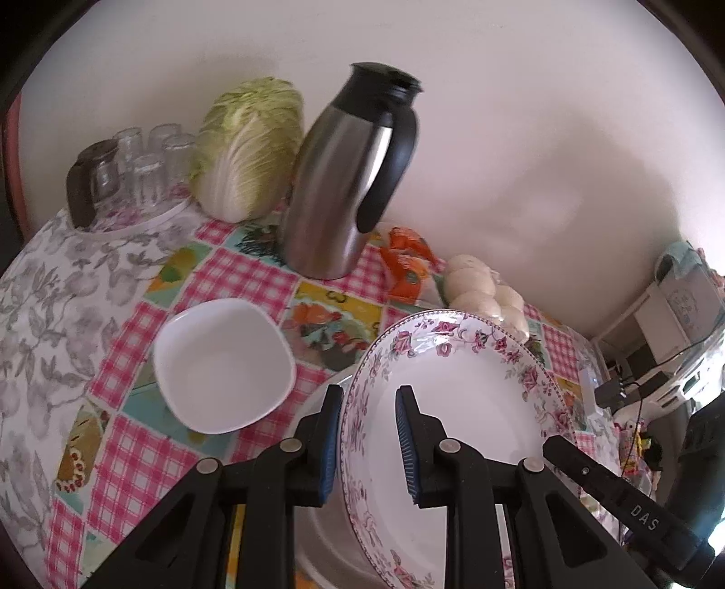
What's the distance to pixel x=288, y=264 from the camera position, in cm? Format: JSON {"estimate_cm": 35.3}
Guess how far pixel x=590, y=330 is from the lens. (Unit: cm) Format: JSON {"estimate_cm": 64.7}
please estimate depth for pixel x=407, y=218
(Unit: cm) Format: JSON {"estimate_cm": 49.0}
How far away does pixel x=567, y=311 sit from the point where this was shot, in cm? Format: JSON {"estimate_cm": 60.9}
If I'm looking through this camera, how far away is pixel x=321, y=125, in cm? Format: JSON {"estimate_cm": 23.5}
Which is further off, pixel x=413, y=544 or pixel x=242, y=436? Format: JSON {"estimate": "pixel x=242, y=436"}
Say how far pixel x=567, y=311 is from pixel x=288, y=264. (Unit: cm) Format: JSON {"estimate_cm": 69.1}
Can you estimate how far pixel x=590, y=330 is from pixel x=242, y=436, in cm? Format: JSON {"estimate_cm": 90.3}
